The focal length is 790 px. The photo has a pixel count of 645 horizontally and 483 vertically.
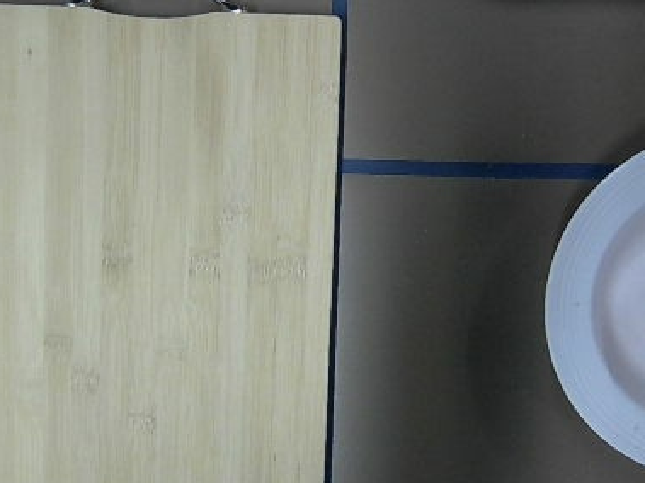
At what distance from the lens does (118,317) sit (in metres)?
0.525

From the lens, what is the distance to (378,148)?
51.5 cm

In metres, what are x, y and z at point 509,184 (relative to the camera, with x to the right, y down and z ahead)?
(0.122, -0.037, 0.515)

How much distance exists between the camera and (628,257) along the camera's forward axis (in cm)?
50.1

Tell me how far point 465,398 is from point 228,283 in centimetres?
17.7

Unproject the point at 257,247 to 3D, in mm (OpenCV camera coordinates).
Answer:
(-42, 4, 517)

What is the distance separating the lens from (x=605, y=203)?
1.580ft

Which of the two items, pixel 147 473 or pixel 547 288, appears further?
pixel 147 473

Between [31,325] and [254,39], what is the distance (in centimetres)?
24.0

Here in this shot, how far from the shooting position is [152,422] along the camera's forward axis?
20.95 inches

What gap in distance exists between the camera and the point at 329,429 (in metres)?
0.537

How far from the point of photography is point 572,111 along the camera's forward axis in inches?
20.01

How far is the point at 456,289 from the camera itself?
0.524 m

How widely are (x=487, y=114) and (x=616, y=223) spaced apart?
106 mm

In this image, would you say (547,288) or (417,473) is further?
(417,473)

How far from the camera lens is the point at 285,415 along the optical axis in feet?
1.740

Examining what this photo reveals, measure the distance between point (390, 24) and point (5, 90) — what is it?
25.2 cm

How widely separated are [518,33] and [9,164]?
34.0 centimetres

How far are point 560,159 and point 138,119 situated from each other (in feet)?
0.901

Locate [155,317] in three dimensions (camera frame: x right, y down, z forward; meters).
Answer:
(-0.111, 0.050, 0.524)
